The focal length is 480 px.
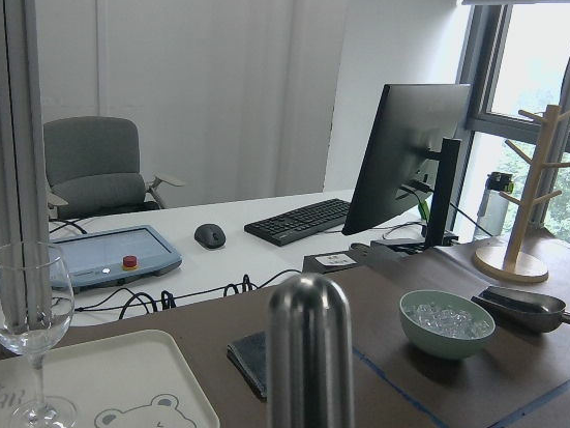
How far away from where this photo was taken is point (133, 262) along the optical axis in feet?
3.315

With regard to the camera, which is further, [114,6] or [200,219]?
[114,6]

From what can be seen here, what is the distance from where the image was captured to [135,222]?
4.347 ft

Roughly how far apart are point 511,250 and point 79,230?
1011 mm

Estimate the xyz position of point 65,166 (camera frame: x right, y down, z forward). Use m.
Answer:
(-0.912, -0.198, 1.983)

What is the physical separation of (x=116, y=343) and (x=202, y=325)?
0.124m

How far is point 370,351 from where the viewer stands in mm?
698

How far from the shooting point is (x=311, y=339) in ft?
0.360

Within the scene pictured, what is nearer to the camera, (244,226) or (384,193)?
(384,193)

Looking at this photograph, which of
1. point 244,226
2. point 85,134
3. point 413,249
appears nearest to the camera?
point 413,249

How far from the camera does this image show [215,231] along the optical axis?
1.246 meters

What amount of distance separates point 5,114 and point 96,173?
1.649m

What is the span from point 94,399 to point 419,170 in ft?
2.904

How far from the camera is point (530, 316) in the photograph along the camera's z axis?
2.529ft

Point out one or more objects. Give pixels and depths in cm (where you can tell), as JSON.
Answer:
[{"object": "grey office chair", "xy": [91, 177], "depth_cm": 206.1}, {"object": "dark monitor", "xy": [400, 153], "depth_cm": 104.1}, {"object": "window", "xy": [535, 54]}, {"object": "white wall", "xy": [205, 59]}, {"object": "white desk", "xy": [168, 218], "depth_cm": 137.6}]

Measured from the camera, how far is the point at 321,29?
2.241 m

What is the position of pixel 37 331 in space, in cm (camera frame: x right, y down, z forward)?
(-23.3, 11.0, 45.1)

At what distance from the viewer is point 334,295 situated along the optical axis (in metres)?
0.116
